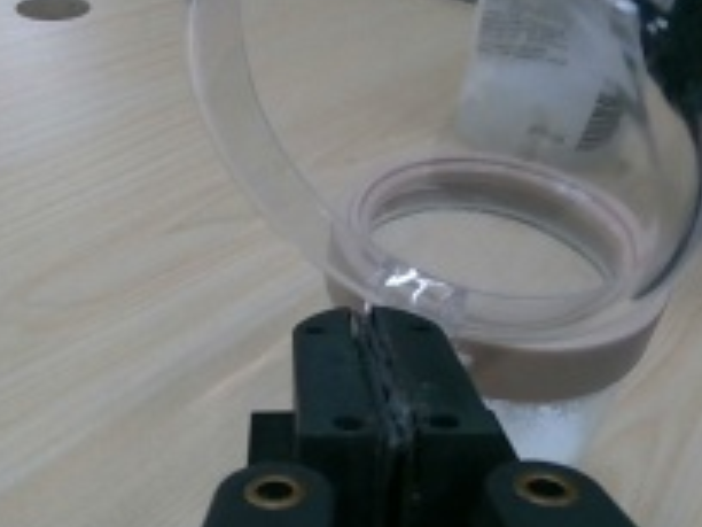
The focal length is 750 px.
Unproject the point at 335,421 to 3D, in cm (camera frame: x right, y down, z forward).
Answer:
(-0.2, 1.8, 8.3)

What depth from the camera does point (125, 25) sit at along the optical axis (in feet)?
1.613

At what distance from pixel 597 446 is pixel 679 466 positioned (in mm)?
27

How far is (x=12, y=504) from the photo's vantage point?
207 mm

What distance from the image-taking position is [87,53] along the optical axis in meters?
0.453

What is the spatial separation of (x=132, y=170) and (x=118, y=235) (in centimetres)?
5.3

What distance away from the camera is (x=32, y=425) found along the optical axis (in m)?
0.229

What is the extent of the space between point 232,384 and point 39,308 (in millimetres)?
81

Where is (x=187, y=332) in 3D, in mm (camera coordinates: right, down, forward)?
(-61, 26, 272)

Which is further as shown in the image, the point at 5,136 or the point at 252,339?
the point at 5,136

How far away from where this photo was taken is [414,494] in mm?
78

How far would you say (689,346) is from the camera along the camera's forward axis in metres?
0.304

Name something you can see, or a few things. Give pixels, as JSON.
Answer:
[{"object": "clear lid", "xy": [476, 94]}]

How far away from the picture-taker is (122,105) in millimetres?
405

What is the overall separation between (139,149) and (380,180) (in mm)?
217

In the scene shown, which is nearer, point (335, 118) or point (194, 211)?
point (194, 211)

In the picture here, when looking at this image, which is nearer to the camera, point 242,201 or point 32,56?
point 242,201

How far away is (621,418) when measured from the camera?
0.875ft
